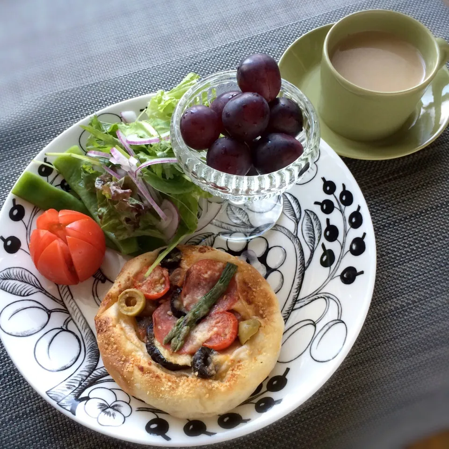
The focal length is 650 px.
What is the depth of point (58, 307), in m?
0.44
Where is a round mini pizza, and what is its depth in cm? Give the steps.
Position in the image: (190, 330)
Edges: (96, 328), (281, 333)
Span in the image = √((281 - 96)² + (333 - 328)²) = 185 px
True span ≈ 11.6 cm
Distance from the camera = focal length × true span / span in the image = 650 × 11.6 / 185 = 40.8 cm
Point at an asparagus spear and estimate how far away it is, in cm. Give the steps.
Position in the image: (199, 309)
Edges: (170, 346), (236, 265)
Span in the image = √((236 - 170)² + (346 - 265)²) = 104 px
True span ≈ 6.6 cm
Distance from the camera = focal length × true span / span in the image = 650 × 6.6 / 104 = 41.2 cm
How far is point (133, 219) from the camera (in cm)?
44.8
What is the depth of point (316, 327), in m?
0.42
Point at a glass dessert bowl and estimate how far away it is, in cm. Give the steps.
Position in the image: (244, 186)
Edges: (204, 78), (275, 221)
Span in the image = √((275 - 204)² + (221 - 78)²) = 160 px
True span ≈ 10.2 cm
Distance from the camera = focal length × true span / span in the image = 650 × 10.2 / 160 = 41.4 cm
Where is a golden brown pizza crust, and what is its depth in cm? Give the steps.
Position in the image: (183, 382)
Edges: (102, 354), (281, 336)
Span in the image = √((281 - 102)² + (354 - 336)²) = 180 px
True span ≈ 11.1 cm
Distance from the camera = focal length × true span / span in the image = 650 × 11.1 / 180 = 40.1 cm
